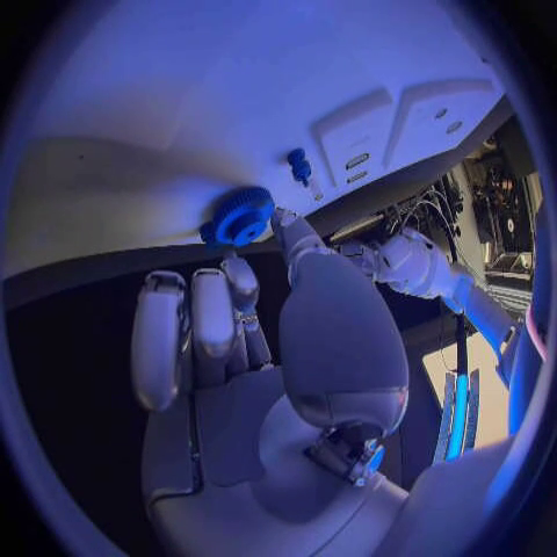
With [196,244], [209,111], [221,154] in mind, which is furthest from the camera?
[196,244]

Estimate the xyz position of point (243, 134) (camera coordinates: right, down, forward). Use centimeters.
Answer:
(-1.6, -6.0, 6.7)

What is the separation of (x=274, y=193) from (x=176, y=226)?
0.307ft

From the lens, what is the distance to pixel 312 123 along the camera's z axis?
0.240ft

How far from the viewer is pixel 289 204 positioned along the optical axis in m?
0.182

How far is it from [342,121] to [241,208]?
0.087 m

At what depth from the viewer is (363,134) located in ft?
0.258

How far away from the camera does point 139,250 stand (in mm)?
122

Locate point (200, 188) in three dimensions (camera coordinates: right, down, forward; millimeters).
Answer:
(-50, -49, 92)

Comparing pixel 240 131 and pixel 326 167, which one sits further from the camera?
pixel 326 167

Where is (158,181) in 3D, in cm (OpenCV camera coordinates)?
(-6.5, -4.4, 6.8)

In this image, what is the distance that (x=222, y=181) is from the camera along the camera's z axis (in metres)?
0.097

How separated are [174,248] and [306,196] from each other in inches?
6.54

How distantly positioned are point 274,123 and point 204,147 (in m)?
0.037

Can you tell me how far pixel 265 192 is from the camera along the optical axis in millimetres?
126

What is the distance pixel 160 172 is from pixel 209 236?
7.8 centimetres

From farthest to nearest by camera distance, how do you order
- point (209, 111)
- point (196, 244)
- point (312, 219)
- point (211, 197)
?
point (312, 219) → point (196, 244) → point (211, 197) → point (209, 111)

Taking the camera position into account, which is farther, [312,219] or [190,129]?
[312,219]

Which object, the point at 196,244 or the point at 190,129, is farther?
the point at 196,244

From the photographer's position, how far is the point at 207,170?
80 millimetres

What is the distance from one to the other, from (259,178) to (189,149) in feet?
0.196

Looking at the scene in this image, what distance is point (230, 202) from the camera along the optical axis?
11.8cm

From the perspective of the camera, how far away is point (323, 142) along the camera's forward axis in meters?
0.082
